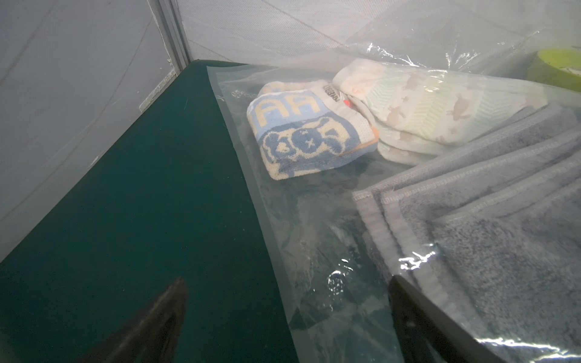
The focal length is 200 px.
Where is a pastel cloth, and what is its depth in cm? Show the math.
Location: (311, 134)
Opposite edges: (256, 139), (364, 117)
Span in the image = √((364 − 256)² + (139 − 117)²) = 110 px
Real span ≈ 12.4 cm
Distance = focal length × real span / span in the image = 200 × 12.4 / 110 = 22.5 cm
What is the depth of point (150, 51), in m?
0.341
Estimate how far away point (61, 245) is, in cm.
17.7
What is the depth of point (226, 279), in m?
0.159
